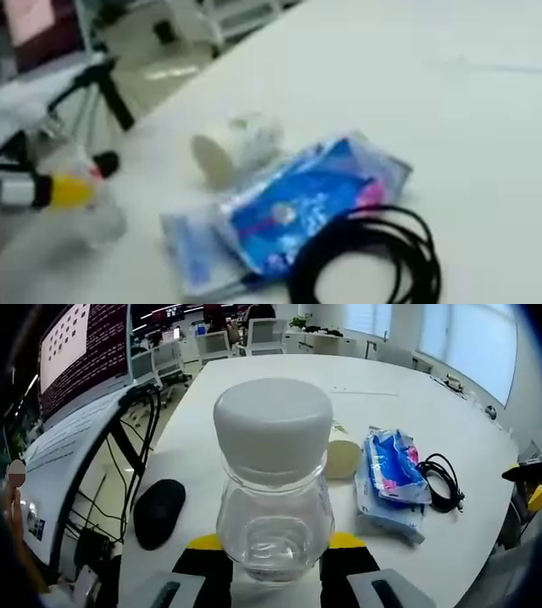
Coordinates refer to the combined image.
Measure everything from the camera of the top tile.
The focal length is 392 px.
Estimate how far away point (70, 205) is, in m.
0.342
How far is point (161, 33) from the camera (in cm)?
410.5
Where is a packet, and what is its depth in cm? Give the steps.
Location: (290, 203)
Edge pixels: (232, 250), (378, 150)
Size in pixels = sqrt((378 - 232)^2 + (250 - 150)^2) = 177 px
Actual size: about 14.8 cm
Depth = focal length * actual size / size in pixels = 392 * 14.8 / 177 = 32.8 cm
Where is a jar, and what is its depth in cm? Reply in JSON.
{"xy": [87, 229], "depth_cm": 39.0}
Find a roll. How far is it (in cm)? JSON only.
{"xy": [236, 148], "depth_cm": 38.5}
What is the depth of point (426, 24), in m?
0.620
